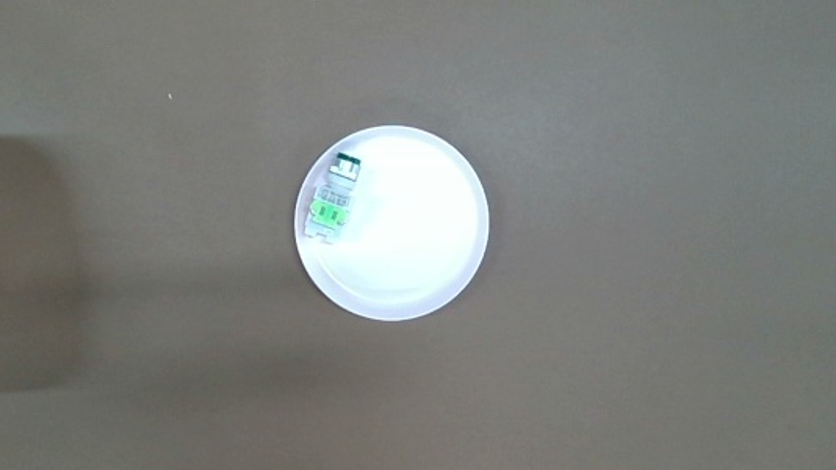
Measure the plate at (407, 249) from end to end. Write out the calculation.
Physical size ≈ 18.5 cm
Edges: (391, 126), (391, 320)
Size in the image = 320 − 126 = 194 px
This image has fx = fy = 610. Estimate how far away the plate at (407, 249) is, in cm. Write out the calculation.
Depth = focal length × physical size / size in the image = 610 × 18.5 / 194 = 58.2 cm
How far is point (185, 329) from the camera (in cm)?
61.1
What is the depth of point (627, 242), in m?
0.587
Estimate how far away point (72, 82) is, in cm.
57.9
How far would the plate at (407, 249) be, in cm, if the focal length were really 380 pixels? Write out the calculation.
Depth = focal length × physical size / size in the image = 380 × 18.5 / 194 = 36.2 cm
